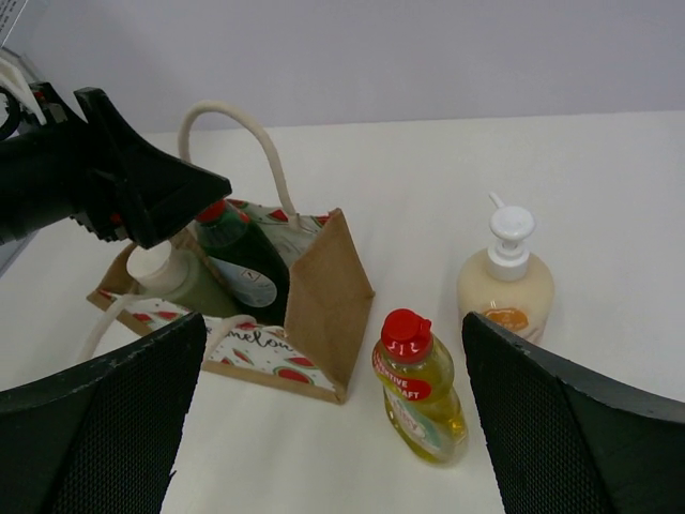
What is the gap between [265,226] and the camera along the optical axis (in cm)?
43.6

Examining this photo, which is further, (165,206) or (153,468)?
(165,206)

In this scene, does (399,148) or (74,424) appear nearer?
(74,424)

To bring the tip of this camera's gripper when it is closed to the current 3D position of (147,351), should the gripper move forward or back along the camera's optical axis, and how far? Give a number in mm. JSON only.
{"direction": "back", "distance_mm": 45}

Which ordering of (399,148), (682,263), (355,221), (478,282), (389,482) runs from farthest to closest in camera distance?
(399,148) > (355,221) > (682,263) > (389,482) > (478,282)

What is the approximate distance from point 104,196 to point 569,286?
447mm

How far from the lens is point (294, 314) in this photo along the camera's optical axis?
33.6 centimetres

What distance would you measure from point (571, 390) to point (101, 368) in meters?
0.10

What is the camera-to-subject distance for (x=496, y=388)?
0.12 metres

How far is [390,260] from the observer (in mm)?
527

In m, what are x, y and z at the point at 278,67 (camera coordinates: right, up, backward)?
(-0.102, 0.307, -0.666)

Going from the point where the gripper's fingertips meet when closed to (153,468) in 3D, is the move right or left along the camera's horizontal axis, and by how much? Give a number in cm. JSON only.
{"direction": "left", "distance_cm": 4.5}

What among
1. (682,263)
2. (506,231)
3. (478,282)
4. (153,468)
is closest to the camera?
(153,468)

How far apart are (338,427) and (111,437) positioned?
35.8 cm

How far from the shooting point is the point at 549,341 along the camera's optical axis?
422 mm

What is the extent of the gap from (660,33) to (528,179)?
0.22m

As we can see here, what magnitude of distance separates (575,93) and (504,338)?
604 millimetres

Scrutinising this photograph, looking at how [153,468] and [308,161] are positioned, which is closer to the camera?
[153,468]

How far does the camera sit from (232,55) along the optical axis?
0.67 m

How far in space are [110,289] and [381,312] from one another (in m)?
0.28

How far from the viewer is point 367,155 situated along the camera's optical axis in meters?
0.66

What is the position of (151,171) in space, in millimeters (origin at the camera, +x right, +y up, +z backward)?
(-125, 58, -273)

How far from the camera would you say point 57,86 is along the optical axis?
81.6 cm

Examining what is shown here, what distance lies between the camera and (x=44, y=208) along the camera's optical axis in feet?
0.82

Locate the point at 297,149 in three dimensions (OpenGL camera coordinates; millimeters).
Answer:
(-77, 188, -710)

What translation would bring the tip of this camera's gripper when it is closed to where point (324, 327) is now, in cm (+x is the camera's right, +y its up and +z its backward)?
(-1.3, -4.2, -24.5)

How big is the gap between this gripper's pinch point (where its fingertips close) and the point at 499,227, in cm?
18.6
